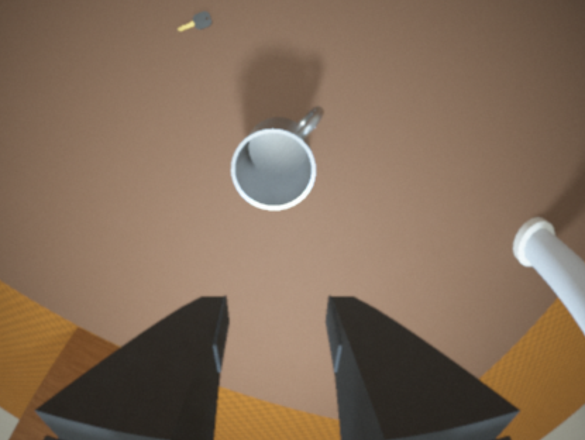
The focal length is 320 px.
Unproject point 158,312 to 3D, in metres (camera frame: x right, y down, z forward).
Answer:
(-0.249, 0.168, 0.536)

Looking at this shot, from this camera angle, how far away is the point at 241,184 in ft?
1.08

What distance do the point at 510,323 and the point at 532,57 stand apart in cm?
52.2

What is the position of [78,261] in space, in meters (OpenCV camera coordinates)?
(-0.395, 0.069, 0.491)

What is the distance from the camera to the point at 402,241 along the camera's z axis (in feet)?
1.55

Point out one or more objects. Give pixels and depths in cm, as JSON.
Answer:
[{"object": "key", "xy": [198, 21], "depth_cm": 33.9}, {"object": "mug", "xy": [276, 161], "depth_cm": 41.8}]

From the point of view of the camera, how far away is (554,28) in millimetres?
315

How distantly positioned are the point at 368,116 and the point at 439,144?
0.359 feet

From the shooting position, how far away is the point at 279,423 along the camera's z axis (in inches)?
74.39

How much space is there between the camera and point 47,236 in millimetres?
469

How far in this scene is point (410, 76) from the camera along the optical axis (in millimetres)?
371

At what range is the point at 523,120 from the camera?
1.257ft

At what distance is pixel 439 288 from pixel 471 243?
9.8cm

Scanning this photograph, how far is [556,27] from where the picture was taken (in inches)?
12.34

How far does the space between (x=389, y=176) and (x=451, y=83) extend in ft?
0.53
